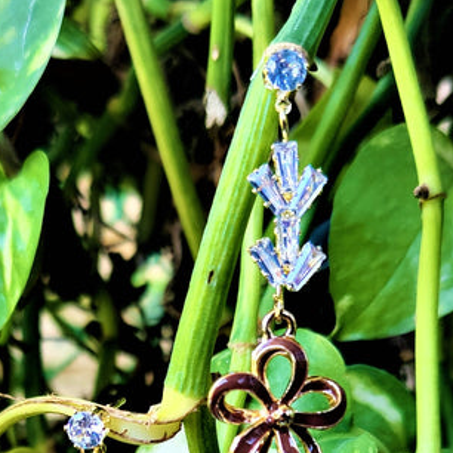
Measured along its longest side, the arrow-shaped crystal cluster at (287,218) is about 0.02 m.
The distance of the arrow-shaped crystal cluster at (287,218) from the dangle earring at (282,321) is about 0.02 m.
